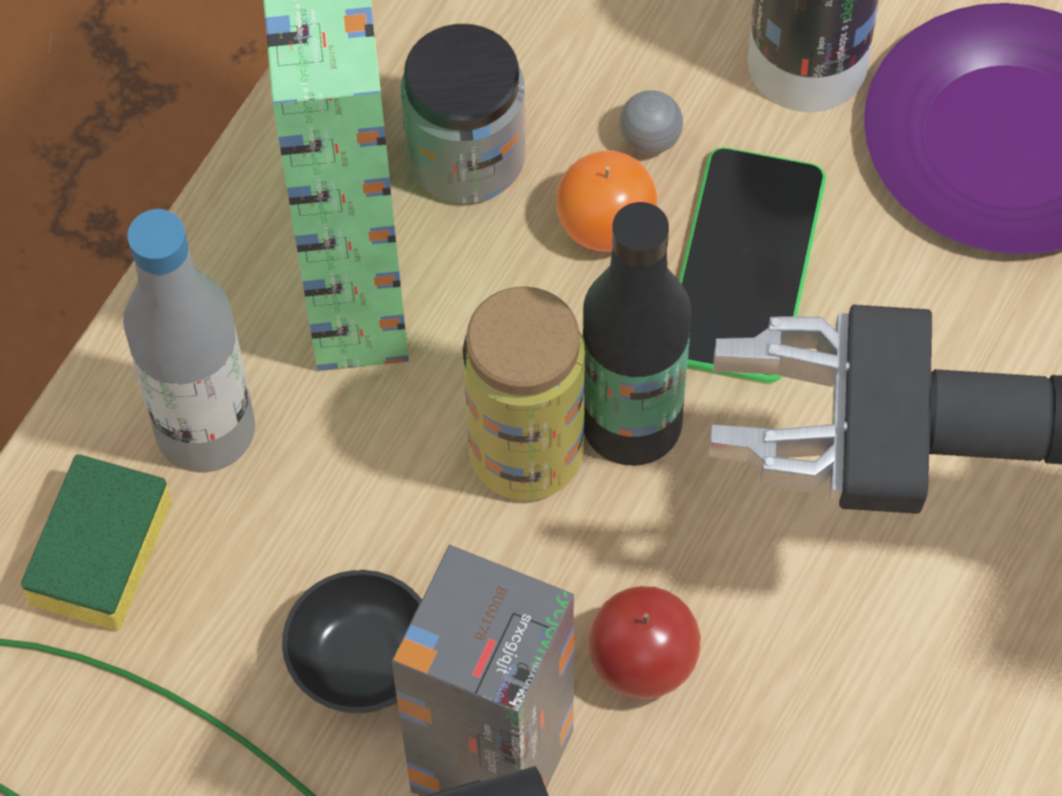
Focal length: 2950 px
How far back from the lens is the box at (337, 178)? 1.58 m
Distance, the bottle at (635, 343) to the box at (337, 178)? 0.19 m
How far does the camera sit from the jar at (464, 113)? 1.74 m
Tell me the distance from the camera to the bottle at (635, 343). 1.61 m
